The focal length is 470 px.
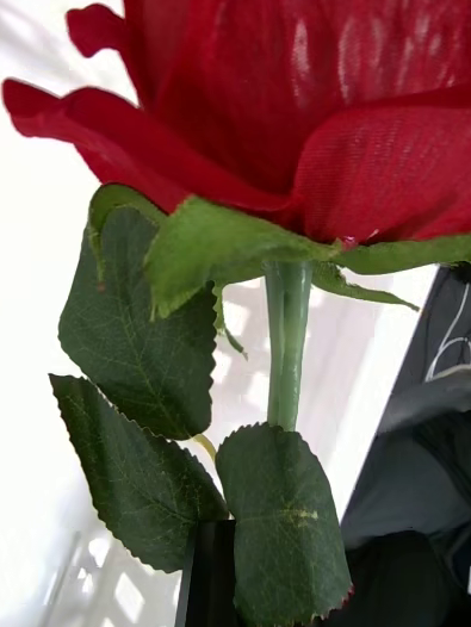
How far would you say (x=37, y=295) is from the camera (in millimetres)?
200

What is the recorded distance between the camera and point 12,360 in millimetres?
198

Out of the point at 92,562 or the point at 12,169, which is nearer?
the point at 12,169

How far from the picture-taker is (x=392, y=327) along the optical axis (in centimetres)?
18.8

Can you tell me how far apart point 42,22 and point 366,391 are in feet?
0.615

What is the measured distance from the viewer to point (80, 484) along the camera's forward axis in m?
0.227

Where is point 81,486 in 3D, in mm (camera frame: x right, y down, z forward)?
(-75, 84, 228)

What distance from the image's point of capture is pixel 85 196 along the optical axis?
8.01 inches

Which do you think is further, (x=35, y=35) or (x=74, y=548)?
(x=74, y=548)

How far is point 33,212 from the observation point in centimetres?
19.2

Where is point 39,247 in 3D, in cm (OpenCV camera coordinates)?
(-8.2, -2.8, 19.6)

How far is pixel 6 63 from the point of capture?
174 millimetres

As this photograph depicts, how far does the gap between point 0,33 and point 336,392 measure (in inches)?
7.35

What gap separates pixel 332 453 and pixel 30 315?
0.136 metres

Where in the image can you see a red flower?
(338, 72)

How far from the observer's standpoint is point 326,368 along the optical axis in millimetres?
194

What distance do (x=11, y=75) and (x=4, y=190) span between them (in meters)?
0.043
